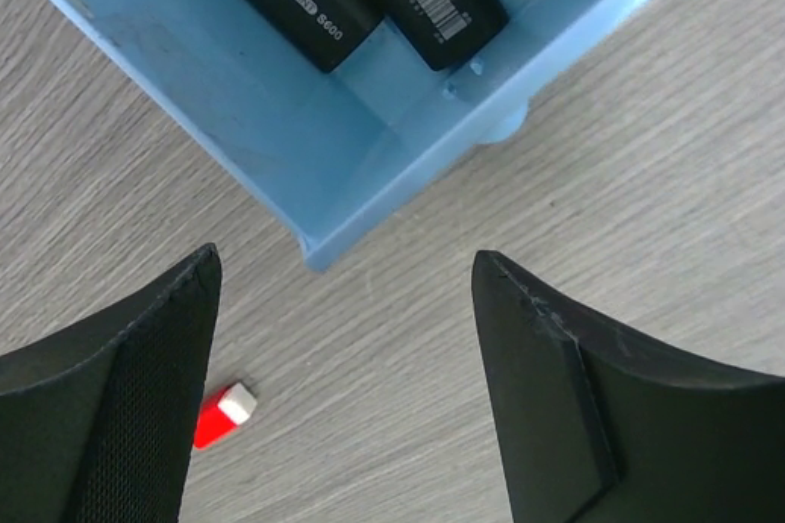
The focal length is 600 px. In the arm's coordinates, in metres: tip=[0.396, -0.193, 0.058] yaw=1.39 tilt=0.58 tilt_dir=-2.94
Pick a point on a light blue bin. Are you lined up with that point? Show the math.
Light blue bin: at (335, 150)
Going straight down, the gripper lands at: (384, 197)
Error right in the picture: about -0.004 m
Error up in the picture: about 0.027 m
Picture right, in the arm's axes = (cos(yaw), sin(yaw)) = (cos(1.39), sin(1.39)) = (0.180, 0.984)
Picture up, in the arm's axes = (-sin(yaw), cos(yaw)) = (-0.984, 0.180)
Move = error right * picture right + error up * picture up = -0.004 * (0.180, 0.984) + 0.027 * (-0.984, 0.180) = (-0.027, 0.001) m
New position = tip + move = (0.396, -0.193) + (-0.027, 0.001) = (0.369, -0.192) m
Distance to move = sqrt((-0.027)^2 + 0.001^2) = 0.027 m
Lined up (within 0.02 m)? 0.027 >= 0.02, so no
